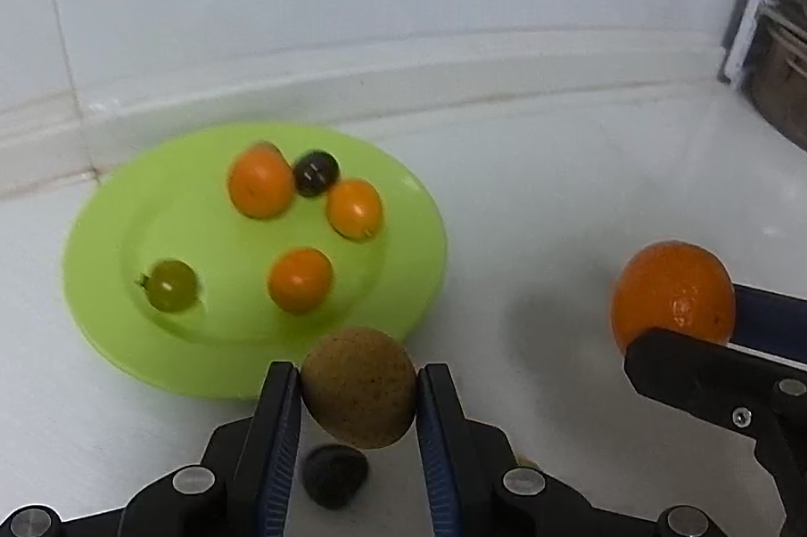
Horizontal move in the image needed to bring the green fruit at (173, 283) to the dark fruit at (317, 172): right.
Horizontal move in the image needed to bring the green plate at (115, 295) to the brown speckled fruit at (358, 389): right.
the depth move for the brown speckled fruit at (358, 389) to reach the dark fruit at (317, 172), relative to the camera, is farther
The answer for where the dark fruit at (317, 172) is vertically in the image relative to the green fruit at (173, 283) is up.
The answer for where the dark fruit at (317, 172) is vertically in the image relative to the green plate at (115, 295) is up.
Compared with the brown speckled fruit at (358, 389), the green plate at (115, 295) is, in distance from the camera, farther.
Relative to the green fruit at (173, 283), the brown speckled fruit at (358, 389) in camera depth is closer.
Sliding the brown speckled fruit at (358, 389) over to the dark fruit at (317, 172) would move it in the image in this vertical direction: up.
